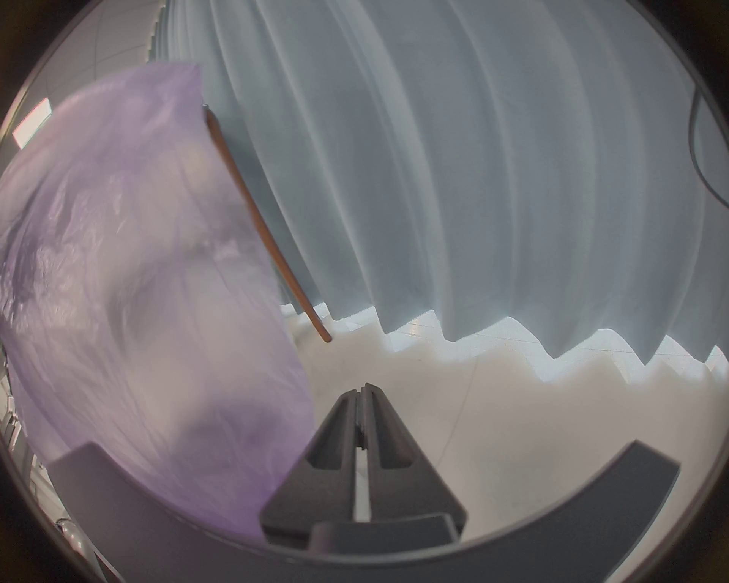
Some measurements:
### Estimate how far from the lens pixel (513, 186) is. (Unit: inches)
Roughly 8.9 inches.

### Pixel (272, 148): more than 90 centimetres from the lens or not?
no

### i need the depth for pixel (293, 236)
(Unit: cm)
48.6 centimetres.

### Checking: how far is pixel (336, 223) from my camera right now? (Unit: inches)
I'd say 18.9 inches.

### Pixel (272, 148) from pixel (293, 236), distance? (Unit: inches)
Best guess: 8.9 inches.

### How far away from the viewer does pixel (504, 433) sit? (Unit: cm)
Roughly 22.5 centimetres.

